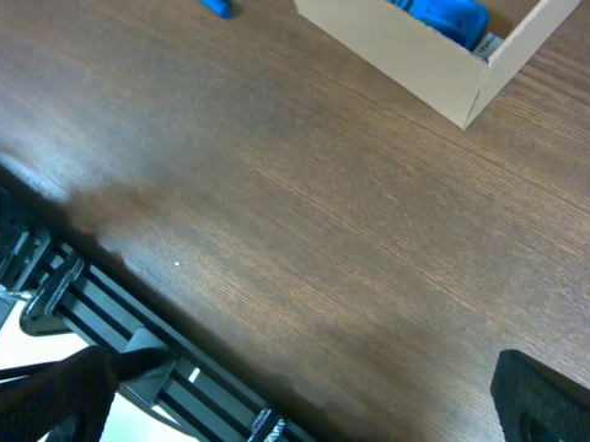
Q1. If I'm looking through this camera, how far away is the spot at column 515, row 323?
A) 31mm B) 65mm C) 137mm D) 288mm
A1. D) 288mm

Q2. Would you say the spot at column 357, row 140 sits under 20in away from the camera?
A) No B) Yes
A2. B) Yes

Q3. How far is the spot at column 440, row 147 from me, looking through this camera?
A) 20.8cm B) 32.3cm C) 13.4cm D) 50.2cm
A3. B) 32.3cm

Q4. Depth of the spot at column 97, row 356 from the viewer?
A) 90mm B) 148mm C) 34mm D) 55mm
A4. A) 90mm

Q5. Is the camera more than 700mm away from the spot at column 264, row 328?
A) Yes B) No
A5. B) No

